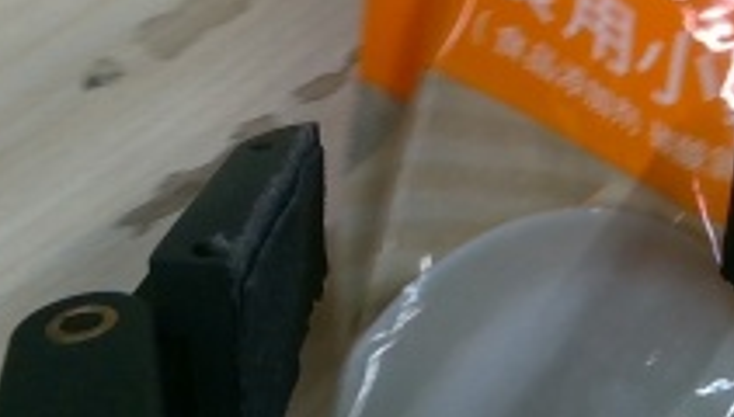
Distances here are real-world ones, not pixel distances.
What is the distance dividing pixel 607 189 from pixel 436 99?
29mm

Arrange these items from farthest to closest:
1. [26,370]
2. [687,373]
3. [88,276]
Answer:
[88,276] > [687,373] > [26,370]

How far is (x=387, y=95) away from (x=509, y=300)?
0.04 m

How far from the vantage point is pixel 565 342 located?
0.328 feet

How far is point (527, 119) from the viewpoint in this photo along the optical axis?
11.2 centimetres

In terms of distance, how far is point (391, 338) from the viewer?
0.10 metres

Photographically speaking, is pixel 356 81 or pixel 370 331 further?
pixel 356 81

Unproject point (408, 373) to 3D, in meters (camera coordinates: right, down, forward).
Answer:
(0.006, 0.021, 0.098)

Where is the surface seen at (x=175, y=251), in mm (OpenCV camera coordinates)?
(-17, 4, 72)

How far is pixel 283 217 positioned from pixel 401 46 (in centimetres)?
4.4

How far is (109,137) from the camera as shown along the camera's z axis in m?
0.13

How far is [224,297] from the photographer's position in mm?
71

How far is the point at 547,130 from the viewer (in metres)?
0.11

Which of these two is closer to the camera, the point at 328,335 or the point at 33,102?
the point at 328,335

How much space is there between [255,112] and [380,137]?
25 mm

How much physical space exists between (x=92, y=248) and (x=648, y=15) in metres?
0.10

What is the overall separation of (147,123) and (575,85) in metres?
0.07

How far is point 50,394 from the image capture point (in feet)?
0.20

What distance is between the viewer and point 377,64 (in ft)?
0.41

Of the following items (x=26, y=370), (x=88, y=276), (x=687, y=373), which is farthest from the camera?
(x=88, y=276)

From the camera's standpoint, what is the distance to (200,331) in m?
0.07

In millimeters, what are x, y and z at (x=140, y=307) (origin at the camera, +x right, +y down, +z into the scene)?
(-20, 9, 71)

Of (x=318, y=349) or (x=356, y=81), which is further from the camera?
(x=356, y=81)
